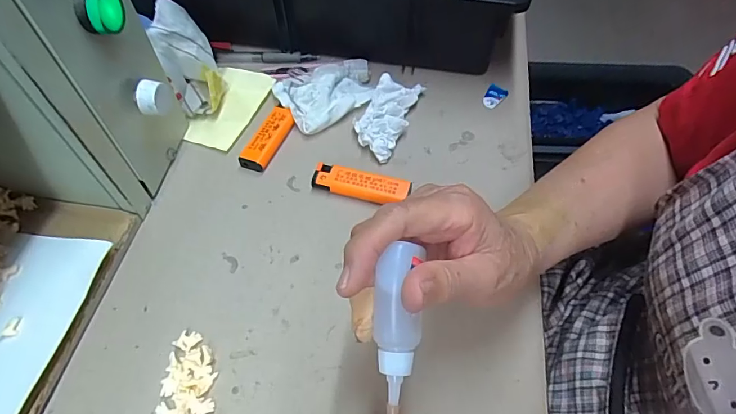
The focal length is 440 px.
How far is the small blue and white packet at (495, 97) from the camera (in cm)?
43.5
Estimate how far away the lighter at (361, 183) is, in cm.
36.4
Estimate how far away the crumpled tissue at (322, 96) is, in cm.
42.5
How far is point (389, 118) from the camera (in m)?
0.391
